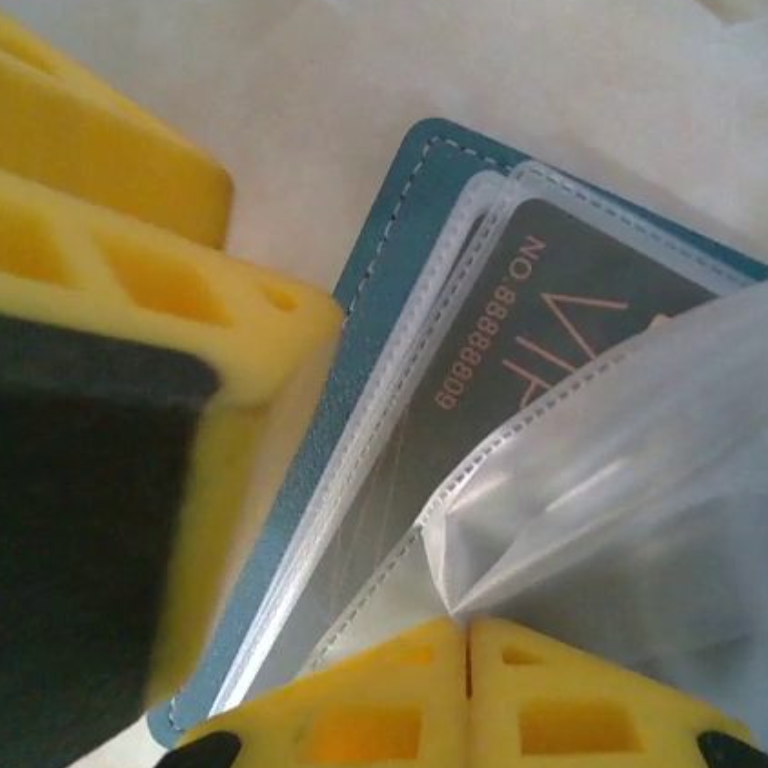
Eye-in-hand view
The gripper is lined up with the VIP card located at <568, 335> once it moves 1 centimetre to the right and 4 centimetres up.
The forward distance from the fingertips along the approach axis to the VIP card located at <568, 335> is 2 centimetres.
